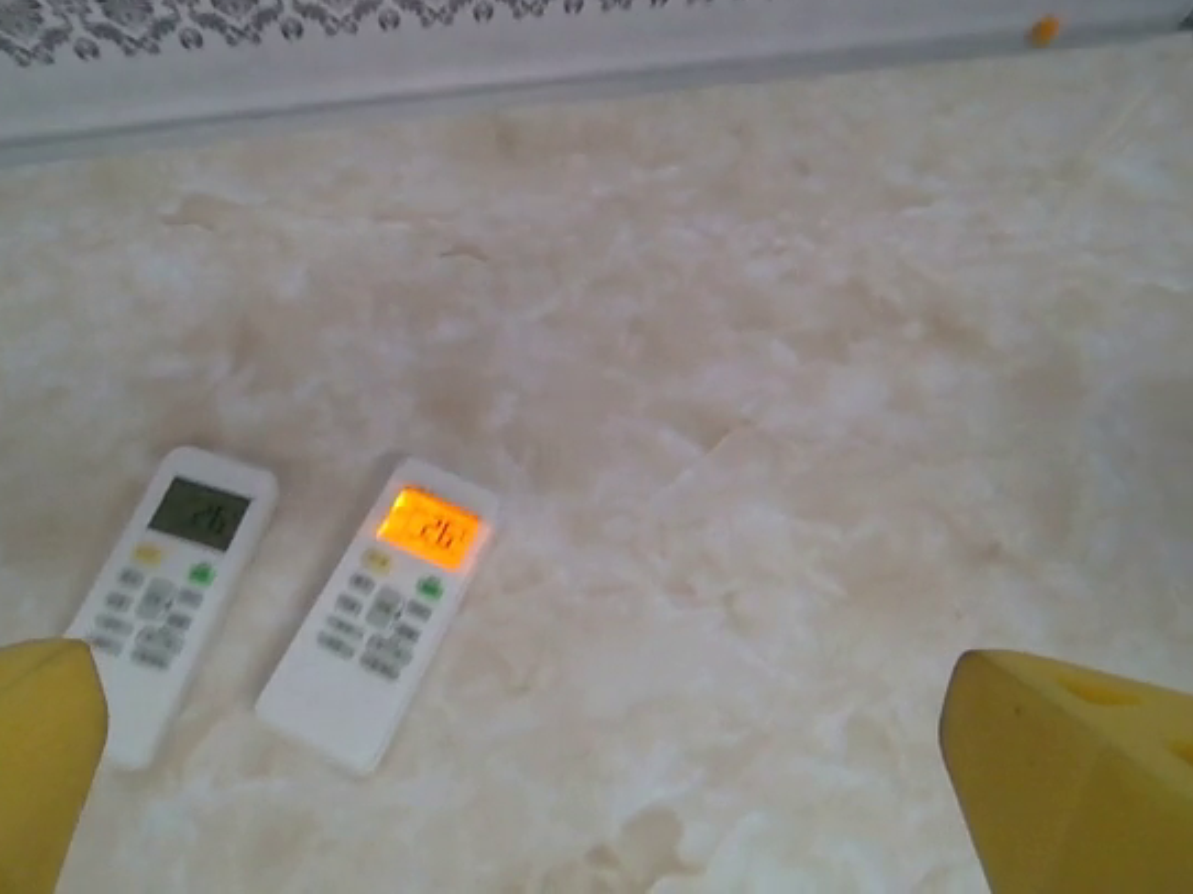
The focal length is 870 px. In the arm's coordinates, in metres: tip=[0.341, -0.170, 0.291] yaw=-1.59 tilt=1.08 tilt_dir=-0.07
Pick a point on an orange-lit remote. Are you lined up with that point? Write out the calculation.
Orange-lit remote: pixel (377, 622)
Spot straight below the gripper: below the picture
Error right in the picture ≈ -0.035 m
Error up in the picture ≈ 0.100 m
Picture right, in the arm's axes = (cos(yaw), sin(yaw)) = (cos(-1.59), sin(-1.59)) = (-0.019, -1.000)
Picture up, in the arm's axes = (-sin(yaw), cos(yaw)) = (1.000, -0.019)
Move = error right · picture right + error up · picture up = -0.035 · (-0.019, -1.000) + 0.100 · (1.000, -0.019) = (0.101, 0.033) m
New position = tip + move = (0.341, -0.170) + (0.101, 0.033) = (0.442, -0.137) m
Length of the move = √(0.101² + 0.033²) = 0.106 m
Lined up (within 0.02 m)? 0.106 ≥ 0.02, so no
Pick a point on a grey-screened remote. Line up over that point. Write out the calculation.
Grey-screened remote: pixel (179, 589)
Spot straight below the gripper: below the picture
Error right in the picture ≈ -0.119 m
Error up in the picture ≈ 0.111 m
Picture right, in the arm's axes = (cos(yaw), sin(yaw)) = (cos(-1.59), sin(-1.59)) = (-0.019, -1.000)
Picture up, in the arm's axes = (-sin(yaw), cos(yaw)) = (1.000, -0.019)
Move = error right · picture right + error up · picture up = -0.119 · (-0.019, -1.000) + 0.111 · (1.000, -0.019) = (0.113, 0.117) m
New position = tip + move = (0.341, -0.170) + (0.113, 0.117) = (0.454, -0.053) m
Length of the move = √(0.113² + 0.117²) = 0.163 m
Lined up to begin with (within 0.02 m)? 0.163 ≥ 0.02, so no
